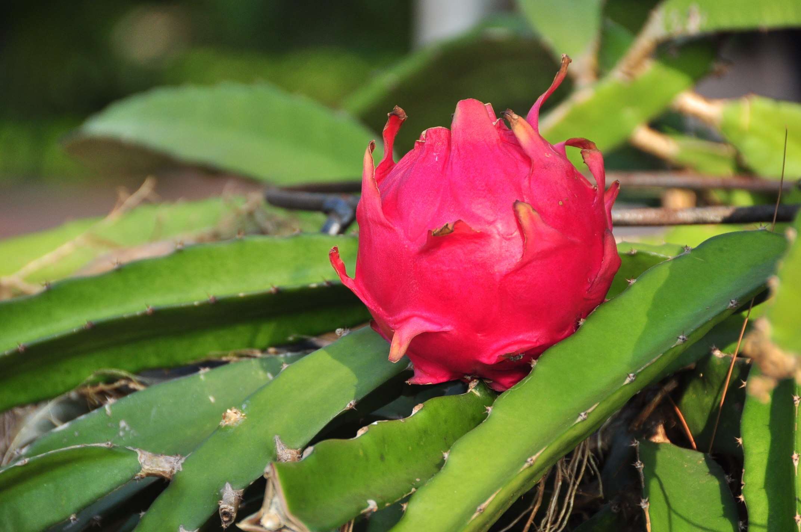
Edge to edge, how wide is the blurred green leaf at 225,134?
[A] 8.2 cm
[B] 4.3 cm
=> B
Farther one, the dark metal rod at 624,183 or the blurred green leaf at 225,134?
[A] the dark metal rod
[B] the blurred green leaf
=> B
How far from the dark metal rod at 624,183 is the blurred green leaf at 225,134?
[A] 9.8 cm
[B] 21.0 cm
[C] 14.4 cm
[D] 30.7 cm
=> B
